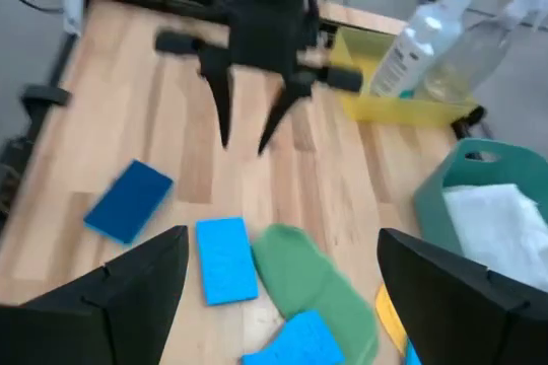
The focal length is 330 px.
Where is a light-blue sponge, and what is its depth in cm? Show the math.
Location: (223, 241)
Edge pixels: (220, 219), (232, 301)
Apparent size = sqrt((232 - 220)^2 + (301 - 219)^2) = 83 px
True size: about 10.3 cm
Depth = focal length * true size / apparent size = 330 * 10.3 / 83 = 41.0 cm
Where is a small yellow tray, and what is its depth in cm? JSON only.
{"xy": [360, 46], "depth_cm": 68.4}
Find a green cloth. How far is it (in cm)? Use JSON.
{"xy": [306, 285], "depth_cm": 42.7}
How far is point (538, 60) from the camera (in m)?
3.073
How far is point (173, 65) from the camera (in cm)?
57.1
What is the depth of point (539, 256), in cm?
44.0
